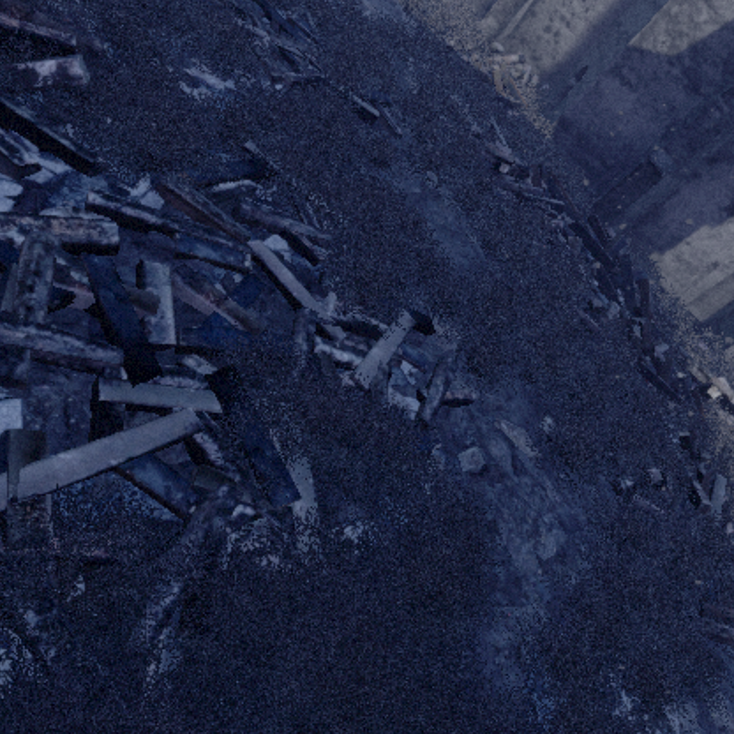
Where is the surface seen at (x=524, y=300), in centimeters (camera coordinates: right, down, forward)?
(242, -101, 830)

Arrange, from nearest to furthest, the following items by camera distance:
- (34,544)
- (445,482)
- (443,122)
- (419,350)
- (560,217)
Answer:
(34,544)
(445,482)
(419,350)
(443,122)
(560,217)

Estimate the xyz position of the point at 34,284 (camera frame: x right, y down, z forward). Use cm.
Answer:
(-225, -57, 422)

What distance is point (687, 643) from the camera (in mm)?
5845

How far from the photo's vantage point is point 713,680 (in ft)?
19.2

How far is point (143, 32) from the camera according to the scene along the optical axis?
6.59 meters

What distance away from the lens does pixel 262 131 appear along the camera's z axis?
7022mm

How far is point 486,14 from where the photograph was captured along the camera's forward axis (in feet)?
54.2

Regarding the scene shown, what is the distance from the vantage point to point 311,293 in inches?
232

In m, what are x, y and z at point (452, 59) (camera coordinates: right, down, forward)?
(2.03, -7.15, 12.80)

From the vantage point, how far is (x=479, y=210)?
31.8 feet

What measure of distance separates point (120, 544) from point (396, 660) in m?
1.93

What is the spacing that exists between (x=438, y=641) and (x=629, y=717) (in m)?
2.52

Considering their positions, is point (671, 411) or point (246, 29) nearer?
point (246, 29)

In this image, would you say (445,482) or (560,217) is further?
(560,217)

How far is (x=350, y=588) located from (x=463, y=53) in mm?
14337

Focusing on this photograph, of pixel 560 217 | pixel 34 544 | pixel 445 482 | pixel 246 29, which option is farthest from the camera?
pixel 560 217

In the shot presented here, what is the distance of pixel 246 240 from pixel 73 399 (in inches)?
92.8

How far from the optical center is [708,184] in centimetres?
1265

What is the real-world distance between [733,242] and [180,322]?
14091 millimetres

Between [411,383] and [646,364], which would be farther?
[646,364]

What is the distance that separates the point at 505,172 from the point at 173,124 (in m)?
7.05

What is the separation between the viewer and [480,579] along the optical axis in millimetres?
4784
